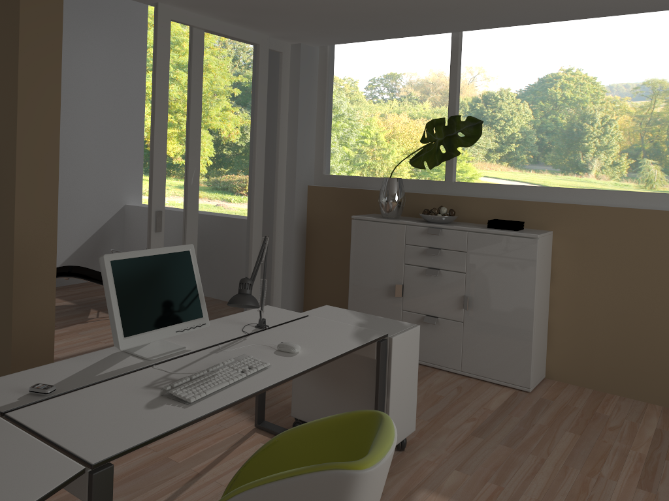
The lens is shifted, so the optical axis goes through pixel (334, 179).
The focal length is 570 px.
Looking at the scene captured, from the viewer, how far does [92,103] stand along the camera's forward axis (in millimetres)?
6736

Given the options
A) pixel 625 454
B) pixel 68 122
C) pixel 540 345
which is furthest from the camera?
pixel 68 122

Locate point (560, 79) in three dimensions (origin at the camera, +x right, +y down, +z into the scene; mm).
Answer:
(1690, -744, 4292)

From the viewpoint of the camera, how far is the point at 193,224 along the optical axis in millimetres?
4499

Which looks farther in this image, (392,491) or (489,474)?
(489,474)

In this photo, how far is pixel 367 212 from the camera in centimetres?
513

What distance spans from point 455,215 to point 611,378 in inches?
61.7

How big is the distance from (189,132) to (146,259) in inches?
83.0

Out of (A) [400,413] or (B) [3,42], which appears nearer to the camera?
(A) [400,413]

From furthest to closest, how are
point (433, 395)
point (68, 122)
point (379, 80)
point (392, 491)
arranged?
1. point (68, 122)
2. point (379, 80)
3. point (433, 395)
4. point (392, 491)

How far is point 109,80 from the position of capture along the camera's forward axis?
6.90 m

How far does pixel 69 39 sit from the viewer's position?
647 centimetres

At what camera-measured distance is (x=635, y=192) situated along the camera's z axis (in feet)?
13.1

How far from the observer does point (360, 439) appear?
1.70 m

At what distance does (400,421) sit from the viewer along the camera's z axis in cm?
295

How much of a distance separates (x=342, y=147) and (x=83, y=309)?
297 cm

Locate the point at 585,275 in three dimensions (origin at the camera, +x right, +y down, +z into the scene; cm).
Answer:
(179, 68, 409)

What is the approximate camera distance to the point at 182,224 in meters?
4.41

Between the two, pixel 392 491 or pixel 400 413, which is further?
pixel 400 413

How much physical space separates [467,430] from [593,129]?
2.28 meters

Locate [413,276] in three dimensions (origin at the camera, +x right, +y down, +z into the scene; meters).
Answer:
(0.61, 0.75, 4.46)

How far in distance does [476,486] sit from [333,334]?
100 cm

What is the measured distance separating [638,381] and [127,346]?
11.1 feet
